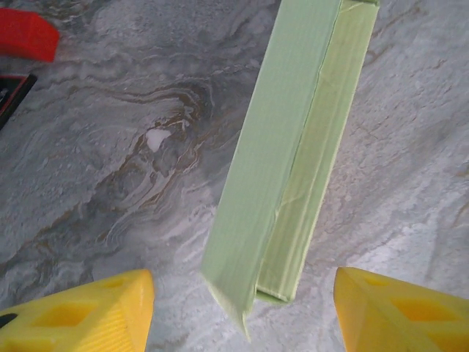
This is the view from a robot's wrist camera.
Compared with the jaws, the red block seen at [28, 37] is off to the left.
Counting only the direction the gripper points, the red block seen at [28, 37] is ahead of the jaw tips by 18.8 cm.
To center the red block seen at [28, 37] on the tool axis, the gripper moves 17.5 cm to the left and 7.4 cm up.
